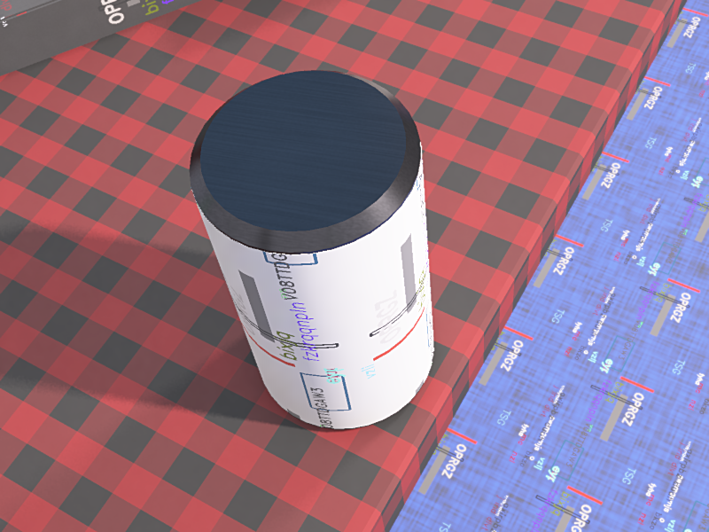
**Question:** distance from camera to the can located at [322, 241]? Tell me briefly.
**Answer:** That's 26.9 centimeters.

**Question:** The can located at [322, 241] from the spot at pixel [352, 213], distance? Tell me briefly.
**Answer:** About 1.1 centimeters.

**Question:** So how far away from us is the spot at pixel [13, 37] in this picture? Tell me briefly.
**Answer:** Close to 47.2 centimeters.

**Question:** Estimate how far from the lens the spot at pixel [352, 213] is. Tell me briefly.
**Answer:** It's about 27.0 centimeters away.

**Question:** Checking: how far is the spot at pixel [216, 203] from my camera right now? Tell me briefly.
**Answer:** Approximately 27.6 centimeters.

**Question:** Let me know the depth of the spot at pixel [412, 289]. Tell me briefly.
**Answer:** I'd estimate 31.3 centimeters.

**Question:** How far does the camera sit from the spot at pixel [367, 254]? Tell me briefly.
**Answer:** I'd estimate 27.8 centimeters.

